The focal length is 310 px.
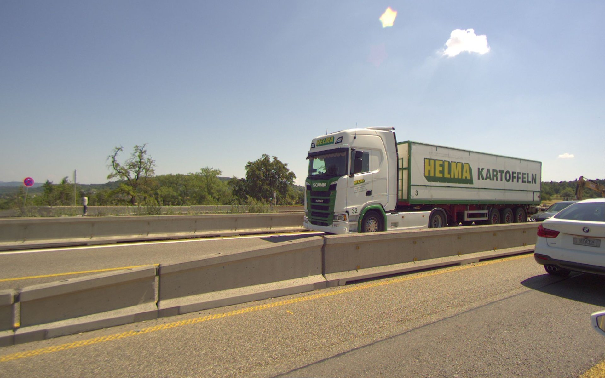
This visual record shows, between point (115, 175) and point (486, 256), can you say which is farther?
point (115, 175)

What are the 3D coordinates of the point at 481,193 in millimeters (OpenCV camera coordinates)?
(8313, 118, 14651)

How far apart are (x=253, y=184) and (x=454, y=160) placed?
48.5 meters

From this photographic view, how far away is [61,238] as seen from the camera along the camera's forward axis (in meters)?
8.85

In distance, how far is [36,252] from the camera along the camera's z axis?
26.5 ft

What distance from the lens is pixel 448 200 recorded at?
13.3 metres

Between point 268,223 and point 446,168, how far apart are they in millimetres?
7869

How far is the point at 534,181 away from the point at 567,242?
1612 cm

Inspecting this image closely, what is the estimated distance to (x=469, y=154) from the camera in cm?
1415

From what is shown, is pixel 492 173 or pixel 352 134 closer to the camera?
pixel 352 134

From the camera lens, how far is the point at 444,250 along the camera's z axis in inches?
268

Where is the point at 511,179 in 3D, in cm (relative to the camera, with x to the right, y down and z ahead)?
(1070, -57, 1605)

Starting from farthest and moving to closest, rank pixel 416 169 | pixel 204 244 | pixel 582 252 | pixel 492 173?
1. pixel 492 173
2. pixel 416 169
3. pixel 204 244
4. pixel 582 252

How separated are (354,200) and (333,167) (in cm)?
162

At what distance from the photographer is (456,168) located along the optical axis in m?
13.6

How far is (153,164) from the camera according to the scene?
4747 centimetres

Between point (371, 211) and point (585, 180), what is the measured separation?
47.1 m

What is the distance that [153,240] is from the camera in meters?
10.3

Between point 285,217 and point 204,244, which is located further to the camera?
point 285,217

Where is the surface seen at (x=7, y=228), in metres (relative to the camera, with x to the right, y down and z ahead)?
(-7.88, 0.94, 8.21)

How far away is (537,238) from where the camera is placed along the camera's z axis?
4.77 m

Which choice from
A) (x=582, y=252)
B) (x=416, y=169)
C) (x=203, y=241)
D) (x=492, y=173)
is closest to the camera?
(x=582, y=252)

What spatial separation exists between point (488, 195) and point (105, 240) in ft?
52.4
